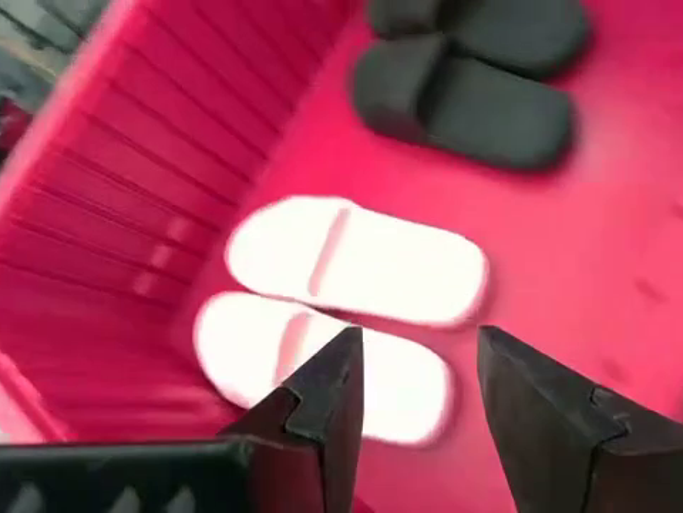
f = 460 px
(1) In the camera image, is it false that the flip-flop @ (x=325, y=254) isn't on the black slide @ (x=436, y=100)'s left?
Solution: yes
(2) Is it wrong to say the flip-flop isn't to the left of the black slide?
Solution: yes
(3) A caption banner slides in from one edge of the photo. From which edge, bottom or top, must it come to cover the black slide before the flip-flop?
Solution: top
